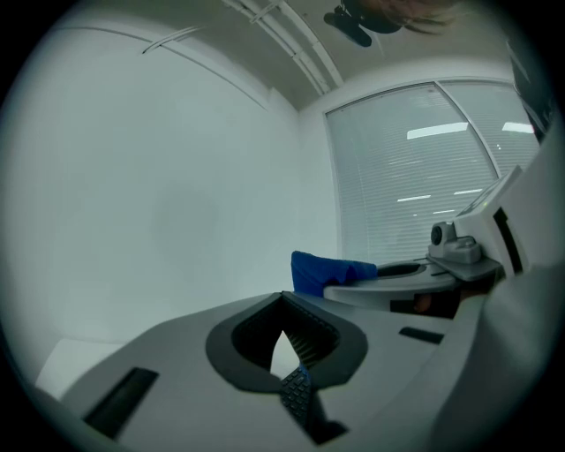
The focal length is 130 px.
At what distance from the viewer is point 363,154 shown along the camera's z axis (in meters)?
0.770

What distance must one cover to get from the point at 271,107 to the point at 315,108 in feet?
1.725

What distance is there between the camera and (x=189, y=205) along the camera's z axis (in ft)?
1.408

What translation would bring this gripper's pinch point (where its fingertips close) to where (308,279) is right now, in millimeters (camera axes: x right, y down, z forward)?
(14, -6, 2)

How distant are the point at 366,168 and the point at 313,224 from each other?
1.724 ft

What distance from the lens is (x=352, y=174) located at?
0.807 metres

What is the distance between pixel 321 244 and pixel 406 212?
1.809 ft

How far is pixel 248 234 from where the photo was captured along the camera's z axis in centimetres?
62.6

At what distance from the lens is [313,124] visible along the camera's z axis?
1.050 m

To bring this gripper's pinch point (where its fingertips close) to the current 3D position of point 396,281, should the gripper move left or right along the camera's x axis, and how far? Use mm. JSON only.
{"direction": "right", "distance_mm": 72}

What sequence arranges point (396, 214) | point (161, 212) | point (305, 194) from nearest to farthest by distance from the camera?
point (161, 212) < point (396, 214) < point (305, 194)

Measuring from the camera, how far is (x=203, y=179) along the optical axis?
0.474 m

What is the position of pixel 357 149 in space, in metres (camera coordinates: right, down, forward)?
(0.524, -0.540, 0.795)

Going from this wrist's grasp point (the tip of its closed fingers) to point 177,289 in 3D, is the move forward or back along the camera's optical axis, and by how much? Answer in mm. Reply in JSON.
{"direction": "forward", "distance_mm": 256}

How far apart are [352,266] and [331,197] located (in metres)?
0.843

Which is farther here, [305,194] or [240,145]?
[305,194]

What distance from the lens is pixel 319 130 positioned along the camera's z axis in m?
1.006

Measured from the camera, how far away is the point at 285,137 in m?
0.949

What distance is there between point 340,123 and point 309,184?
61.0cm

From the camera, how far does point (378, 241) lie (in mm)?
668

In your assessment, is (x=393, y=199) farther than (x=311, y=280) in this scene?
Yes

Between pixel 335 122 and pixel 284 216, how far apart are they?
3.082 ft

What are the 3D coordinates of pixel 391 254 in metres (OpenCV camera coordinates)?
(0.597, 0.160, 0.613)

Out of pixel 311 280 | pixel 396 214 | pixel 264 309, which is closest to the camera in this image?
pixel 264 309

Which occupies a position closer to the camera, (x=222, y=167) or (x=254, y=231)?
(x=222, y=167)

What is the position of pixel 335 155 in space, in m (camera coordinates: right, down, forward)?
(0.393, -0.529, 0.900)

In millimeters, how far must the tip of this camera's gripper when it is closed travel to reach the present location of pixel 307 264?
24
